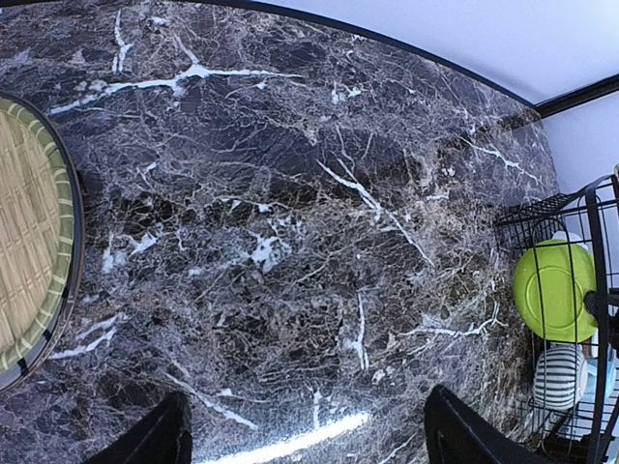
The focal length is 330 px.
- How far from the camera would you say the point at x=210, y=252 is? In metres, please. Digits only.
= 0.235
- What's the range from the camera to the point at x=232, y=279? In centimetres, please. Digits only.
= 24.0
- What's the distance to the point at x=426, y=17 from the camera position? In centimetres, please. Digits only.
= 35.2
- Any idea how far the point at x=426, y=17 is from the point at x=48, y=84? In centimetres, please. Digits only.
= 43.0
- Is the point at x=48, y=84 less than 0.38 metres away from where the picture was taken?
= yep
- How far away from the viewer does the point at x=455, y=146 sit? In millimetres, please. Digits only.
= 392
